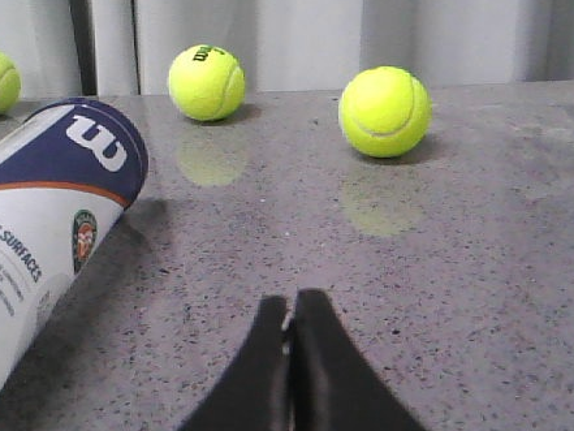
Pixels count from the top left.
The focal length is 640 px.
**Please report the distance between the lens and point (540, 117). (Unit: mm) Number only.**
543

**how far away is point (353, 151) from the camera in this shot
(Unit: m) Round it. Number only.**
0.48

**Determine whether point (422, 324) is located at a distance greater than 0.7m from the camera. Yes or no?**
no

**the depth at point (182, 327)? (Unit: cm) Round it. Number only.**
29

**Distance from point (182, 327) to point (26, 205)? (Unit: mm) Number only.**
85

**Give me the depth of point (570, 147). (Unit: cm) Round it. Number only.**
48

